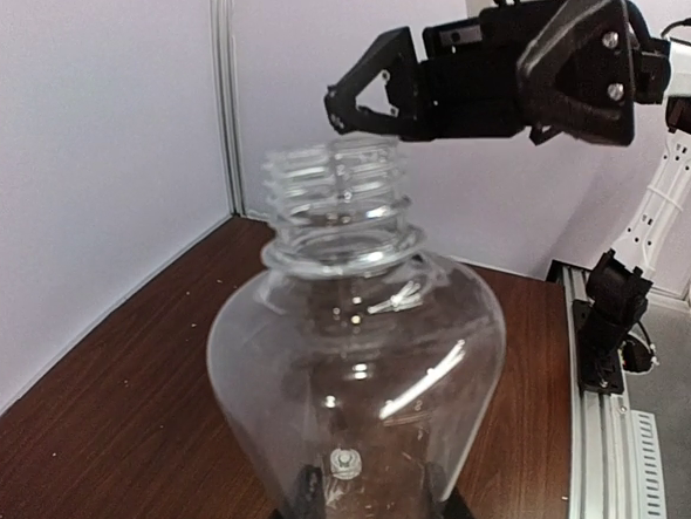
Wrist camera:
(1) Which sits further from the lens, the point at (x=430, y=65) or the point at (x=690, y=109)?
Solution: The point at (x=690, y=109)
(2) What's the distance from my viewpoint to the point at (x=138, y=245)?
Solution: 657 mm
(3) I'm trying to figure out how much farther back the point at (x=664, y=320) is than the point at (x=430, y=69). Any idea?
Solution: 337 mm
